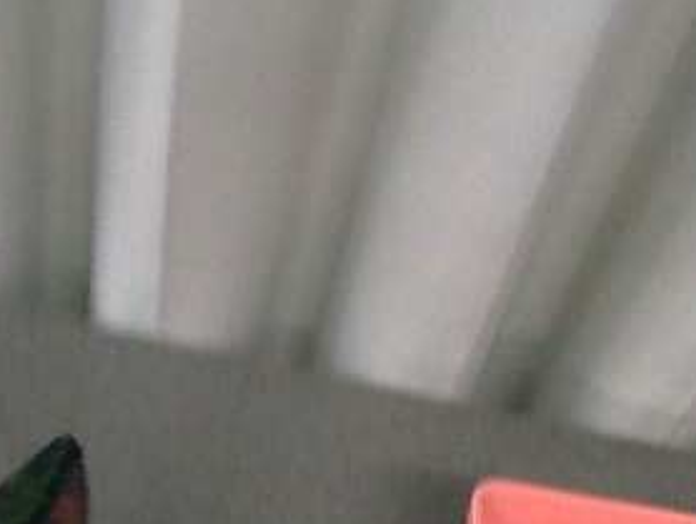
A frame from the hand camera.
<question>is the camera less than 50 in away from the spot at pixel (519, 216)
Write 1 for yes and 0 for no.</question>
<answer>1</answer>
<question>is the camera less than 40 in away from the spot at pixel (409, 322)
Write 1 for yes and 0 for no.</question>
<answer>1</answer>
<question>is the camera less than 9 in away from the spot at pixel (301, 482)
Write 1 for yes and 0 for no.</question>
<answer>0</answer>
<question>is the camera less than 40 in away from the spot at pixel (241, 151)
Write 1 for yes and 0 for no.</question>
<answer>1</answer>
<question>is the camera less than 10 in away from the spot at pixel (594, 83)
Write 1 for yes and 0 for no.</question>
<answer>0</answer>
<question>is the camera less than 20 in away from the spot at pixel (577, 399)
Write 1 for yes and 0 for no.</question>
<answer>0</answer>
